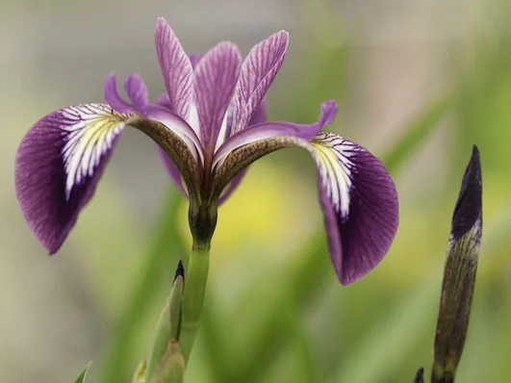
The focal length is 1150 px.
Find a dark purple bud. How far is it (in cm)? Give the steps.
Location: (469, 198)
Edge pixels: (458, 239), (476, 146)
Span in pixels = sqrt((476 - 458)^2 + (239 - 146)^2) = 95 px
Real span: about 1.9 cm
Distance from the camera = focal length * real span / span in pixels = 1150 * 1.9 / 95 = 23.0 cm
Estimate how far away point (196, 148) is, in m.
0.238
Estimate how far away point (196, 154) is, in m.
0.238
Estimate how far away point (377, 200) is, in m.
0.229
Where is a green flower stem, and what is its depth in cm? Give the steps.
Location: (193, 296)
Edge pixels: (185, 360), (201, 244)
Span in pixels = sqrt((201 - 185)^2 + (360 - 244)^2) = 117 px
Real span: about 2.3 cm
Distance from the camera = focal length * real span / span in pixels = 1150 * 2.3 / 117 = 22.6 cm
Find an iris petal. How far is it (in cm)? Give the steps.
Location: (340, 197)
Edge pixels: (270, 138), (390, 245)
Span in pixels = sqrt((390 - 270)^2 + (245 - 138)^2) = 161 px
Real span: about 3.2 cm
Distance from the camera = focal length * real span / span in pixels = 1150 * 3.2 / 161 = 22.9 cm
